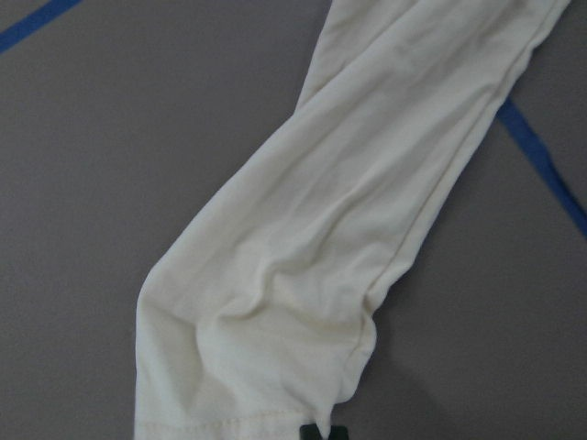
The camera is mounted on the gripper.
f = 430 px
Q1. What depth would a depth sensor at the camera report for the spot at (138, 423)? A rough figure will do. Use a full sentence.
A1. The spot at (138, 423) lies at roughly 181mm from the camera.

Q2. what is distance of the spot at (305, 217) to the camera
A rough figure will do. Use a full sentence.
A2. The spot at (305, 217) is at a depth of 188mm.

Q3. Depth of the spot at (3, 245) from the viewer? A rough figure will do. Use a full sentence.
A3. The spot at (3, 245) appears at a camera distance of 201mm.

Q4. does the spot at (161, 318) exceed 300mm in distance from the camera
Write 1 for yes and 0 for no.
A4. 0

